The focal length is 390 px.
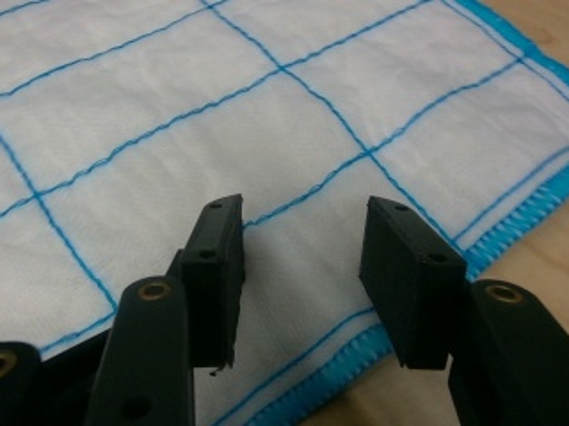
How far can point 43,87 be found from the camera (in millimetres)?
139

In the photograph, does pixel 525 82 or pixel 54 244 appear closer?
pixel 54 244

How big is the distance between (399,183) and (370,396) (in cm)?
5.8

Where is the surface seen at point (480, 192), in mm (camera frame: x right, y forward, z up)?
(56, 113, 6)

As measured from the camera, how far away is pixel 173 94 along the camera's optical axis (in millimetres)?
137

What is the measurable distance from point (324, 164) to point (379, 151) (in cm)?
1.8

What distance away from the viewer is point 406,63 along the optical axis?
0.492ft

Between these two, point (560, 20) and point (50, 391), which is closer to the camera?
point (50, 391)

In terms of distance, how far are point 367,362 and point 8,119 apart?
14.1 cm

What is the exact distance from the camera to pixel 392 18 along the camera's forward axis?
16.7 cm

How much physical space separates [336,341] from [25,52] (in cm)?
16.2

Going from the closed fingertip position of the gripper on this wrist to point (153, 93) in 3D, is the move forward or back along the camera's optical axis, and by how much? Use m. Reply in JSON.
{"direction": "forward", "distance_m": 0.024}

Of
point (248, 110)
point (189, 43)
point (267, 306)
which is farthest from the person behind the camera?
point (189, 43)

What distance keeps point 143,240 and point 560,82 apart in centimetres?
16.4

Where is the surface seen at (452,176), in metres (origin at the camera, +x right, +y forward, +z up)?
(0.048, 0.114, 0.011)

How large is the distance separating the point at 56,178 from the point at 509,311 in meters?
0.119

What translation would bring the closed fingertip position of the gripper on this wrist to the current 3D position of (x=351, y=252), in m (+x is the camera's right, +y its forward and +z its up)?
(0.014, -0.013, -0.004)

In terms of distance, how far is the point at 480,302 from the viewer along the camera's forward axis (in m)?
0.067

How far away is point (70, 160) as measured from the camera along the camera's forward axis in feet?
0.386

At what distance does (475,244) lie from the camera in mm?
113

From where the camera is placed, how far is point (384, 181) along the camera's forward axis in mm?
114

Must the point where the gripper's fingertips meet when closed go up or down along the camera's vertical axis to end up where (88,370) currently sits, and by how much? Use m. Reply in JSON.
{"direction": "down", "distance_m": 0.020}

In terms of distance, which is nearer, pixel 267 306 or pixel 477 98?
pixel 267 306

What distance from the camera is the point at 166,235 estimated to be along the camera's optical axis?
10.2cm

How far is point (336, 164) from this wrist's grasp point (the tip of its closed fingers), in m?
0.025

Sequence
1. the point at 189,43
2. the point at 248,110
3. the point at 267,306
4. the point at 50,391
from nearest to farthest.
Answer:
1. the point at 50,391
2. the point at 267,306
3. the point at 248,110
4. the point at 189,43

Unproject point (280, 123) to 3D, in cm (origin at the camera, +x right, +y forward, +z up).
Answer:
(-0.2, 12.9, 3.0)
